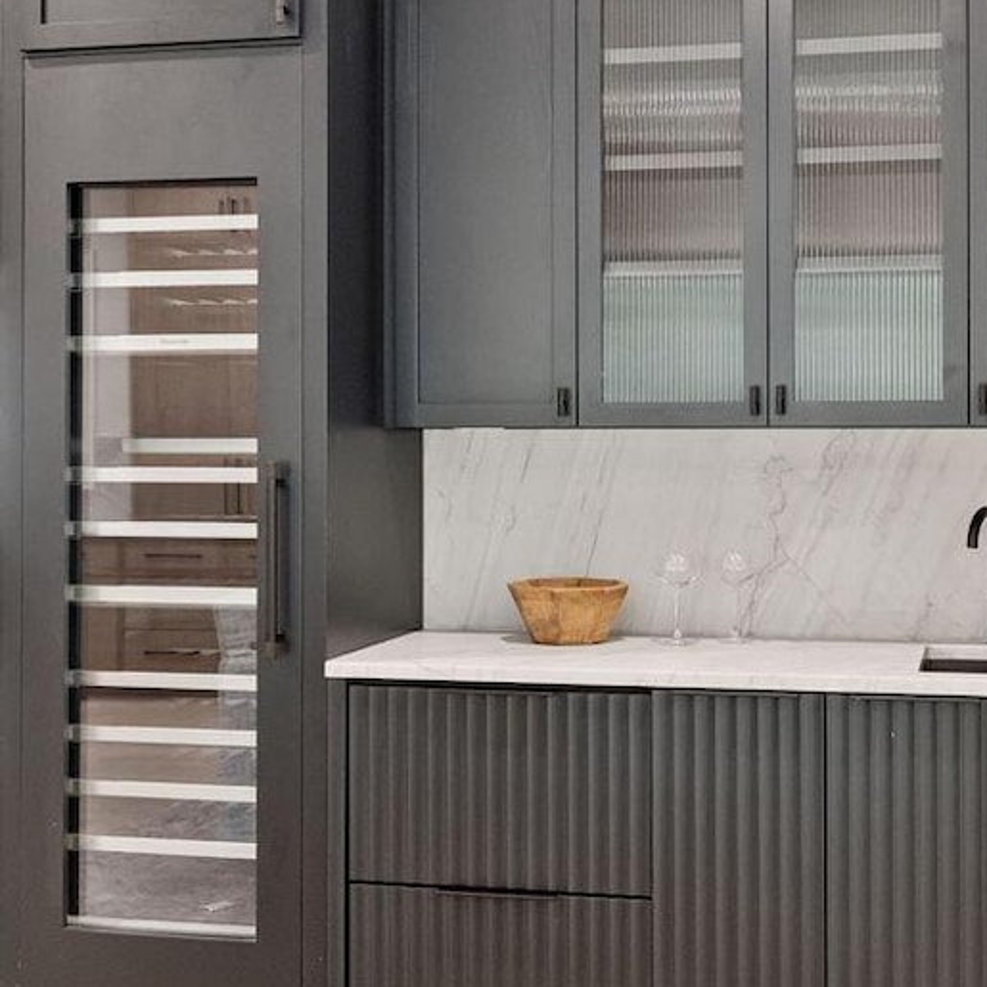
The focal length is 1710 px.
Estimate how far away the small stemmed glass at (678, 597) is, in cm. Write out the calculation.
Endpoints: (677, 552), (677, 643)
Actual size ≈ 19.3 cm
Size in pixels = 643 - 552 = 91 px
Depth = focal length × actual size / size in pixels = 1710 × 19.3 / 91 = 362.7 cm
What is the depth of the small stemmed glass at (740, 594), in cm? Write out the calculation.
Endpoints: (733, 551), (744, 639)
Actual size ≈ 19.2 cm
Size in pixels = √((744 - 733)² + (639 - 551)²) = 89 px
Depth = focal length × actual size / size in pixels = 1710 × 19.2 / 89 = 368.9 cm
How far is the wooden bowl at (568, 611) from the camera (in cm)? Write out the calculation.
Endpoints: (508, 590), (628, 590)
Actual size ≈ 24.6 cm
Size in pixels = 628 - 508 = 120 px
Depth = focal length × actual size / size in pixels = 1710 × 24.6 / 120 = 350.6 cm
